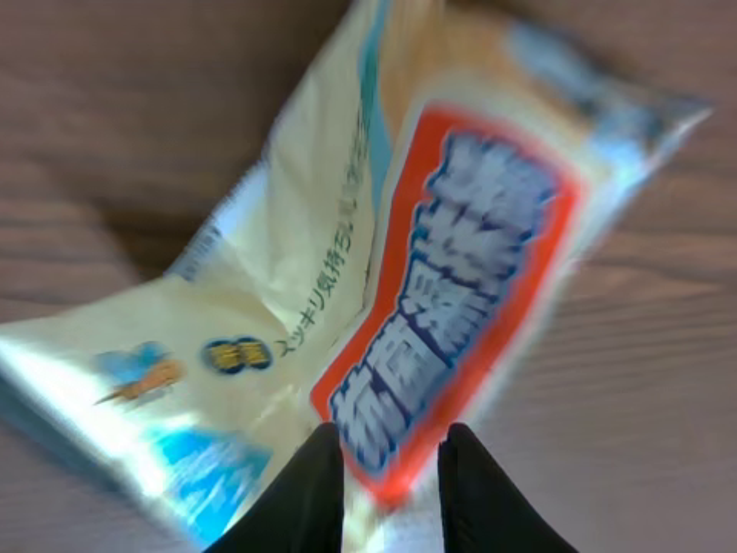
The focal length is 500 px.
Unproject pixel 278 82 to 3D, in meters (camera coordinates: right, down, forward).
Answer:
(-0.031, -0.068, 0.175)

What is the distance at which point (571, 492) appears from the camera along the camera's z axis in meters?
0.206

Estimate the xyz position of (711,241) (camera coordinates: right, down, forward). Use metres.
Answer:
(0.144, -0.014, 0.202)

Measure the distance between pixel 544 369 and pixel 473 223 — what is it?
11.7 centimetres

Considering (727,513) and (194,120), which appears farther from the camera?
(727,513)

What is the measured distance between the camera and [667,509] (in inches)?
8.36

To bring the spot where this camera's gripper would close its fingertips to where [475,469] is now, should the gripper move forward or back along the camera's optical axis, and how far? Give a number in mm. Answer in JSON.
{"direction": "back", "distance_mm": 20}

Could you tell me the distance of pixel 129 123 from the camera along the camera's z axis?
0.561 ft

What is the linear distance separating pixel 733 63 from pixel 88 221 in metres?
0.254

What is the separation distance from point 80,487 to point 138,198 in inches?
4.18

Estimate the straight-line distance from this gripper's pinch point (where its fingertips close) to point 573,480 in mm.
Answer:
148

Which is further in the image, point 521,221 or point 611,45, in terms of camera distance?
point 611,45

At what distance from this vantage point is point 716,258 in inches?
7.99

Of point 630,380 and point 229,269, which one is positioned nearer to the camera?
point 229,269

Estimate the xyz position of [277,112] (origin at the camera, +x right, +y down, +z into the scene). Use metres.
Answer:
(-0.032, -0.057, 0.176)

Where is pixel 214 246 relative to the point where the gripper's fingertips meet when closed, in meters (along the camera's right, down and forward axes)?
(-0.054, -0.044, 0.072)

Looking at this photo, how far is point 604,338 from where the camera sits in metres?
0.200

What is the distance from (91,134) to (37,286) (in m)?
0.055

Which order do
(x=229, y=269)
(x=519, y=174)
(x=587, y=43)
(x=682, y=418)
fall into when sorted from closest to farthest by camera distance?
(x=519, y=174) < (x=229, y=269) < (x=587, y=43) < (x=682, y=418)

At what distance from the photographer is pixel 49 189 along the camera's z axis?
170 mm

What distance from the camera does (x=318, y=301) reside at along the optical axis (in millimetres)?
162

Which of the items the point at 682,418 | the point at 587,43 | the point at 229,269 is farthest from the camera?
the point at 682,418

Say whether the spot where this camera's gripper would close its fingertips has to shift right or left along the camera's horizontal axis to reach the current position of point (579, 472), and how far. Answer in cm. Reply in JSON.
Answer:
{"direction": "right", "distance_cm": 8.6}

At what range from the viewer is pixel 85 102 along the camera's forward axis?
0.169 metres

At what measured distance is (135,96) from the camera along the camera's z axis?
0.170 m

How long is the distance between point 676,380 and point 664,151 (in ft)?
0.315
